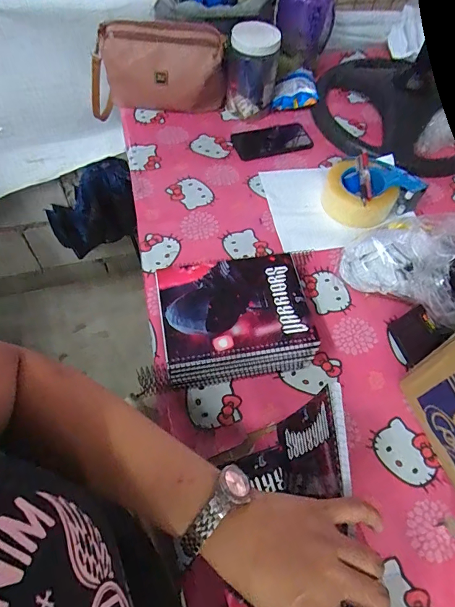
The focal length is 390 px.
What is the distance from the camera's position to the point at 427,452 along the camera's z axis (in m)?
0.51

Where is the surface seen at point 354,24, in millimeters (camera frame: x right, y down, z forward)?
(317, -696, 966)

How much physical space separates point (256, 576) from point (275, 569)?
0.01 meters

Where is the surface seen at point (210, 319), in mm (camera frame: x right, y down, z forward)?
(-23, 22, 517)

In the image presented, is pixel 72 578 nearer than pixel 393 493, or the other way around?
pixel 72 578

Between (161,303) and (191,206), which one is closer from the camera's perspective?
(161,303)

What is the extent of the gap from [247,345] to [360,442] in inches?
7.74

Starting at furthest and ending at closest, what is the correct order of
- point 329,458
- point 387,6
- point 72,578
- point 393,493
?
point 387,6
point 393,493
point 329,458
point 72,578

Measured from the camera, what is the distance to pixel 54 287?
1431mm

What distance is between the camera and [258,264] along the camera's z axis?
57.1cm

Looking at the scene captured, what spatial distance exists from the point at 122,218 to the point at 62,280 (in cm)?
48.9

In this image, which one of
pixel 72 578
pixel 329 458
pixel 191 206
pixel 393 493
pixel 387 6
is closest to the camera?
pixel 72 578

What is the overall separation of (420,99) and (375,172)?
0.30 m

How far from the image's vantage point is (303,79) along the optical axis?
872mm

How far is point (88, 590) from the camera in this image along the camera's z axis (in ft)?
0.67

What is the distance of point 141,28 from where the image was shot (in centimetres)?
74.8

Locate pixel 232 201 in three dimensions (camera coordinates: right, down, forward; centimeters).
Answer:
(0.9, -19.2, 73.0)

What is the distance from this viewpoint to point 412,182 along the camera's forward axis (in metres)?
0.70

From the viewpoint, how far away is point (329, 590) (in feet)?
0.83

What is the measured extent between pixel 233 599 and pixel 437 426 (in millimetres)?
311

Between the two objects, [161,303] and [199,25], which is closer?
[161,303]

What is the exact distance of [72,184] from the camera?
110.4cm

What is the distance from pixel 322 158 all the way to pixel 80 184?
0.68 m
